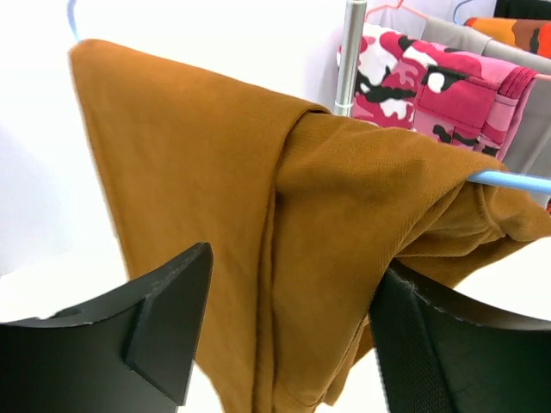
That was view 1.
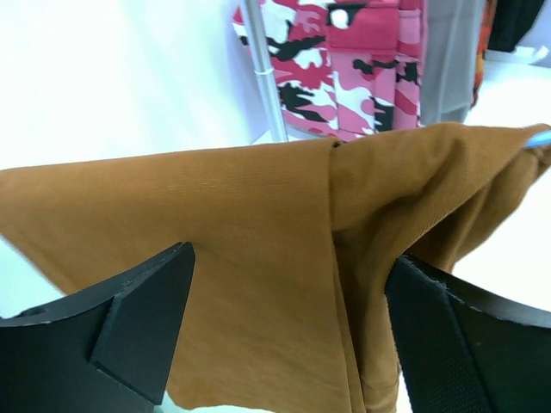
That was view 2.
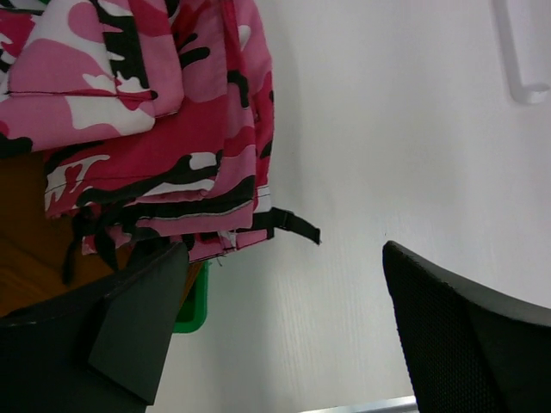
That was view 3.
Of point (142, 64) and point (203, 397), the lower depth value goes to point (142, 64).
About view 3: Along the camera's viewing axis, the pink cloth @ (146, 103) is 0.287 meters out.
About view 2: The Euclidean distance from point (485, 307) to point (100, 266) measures 0.169 meters.
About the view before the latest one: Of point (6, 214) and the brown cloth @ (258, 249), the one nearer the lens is the brown cloth @ (258, 249).
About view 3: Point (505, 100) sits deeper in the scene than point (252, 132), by 0.145 meters.
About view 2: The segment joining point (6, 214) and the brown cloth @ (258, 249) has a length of 0.134 meters.
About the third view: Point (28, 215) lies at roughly 0.297 meters from the camera.
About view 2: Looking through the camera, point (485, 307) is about 0.076 meters away.
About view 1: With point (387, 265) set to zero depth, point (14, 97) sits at 0.323 meters.
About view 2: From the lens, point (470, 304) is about 0.079 meters away.
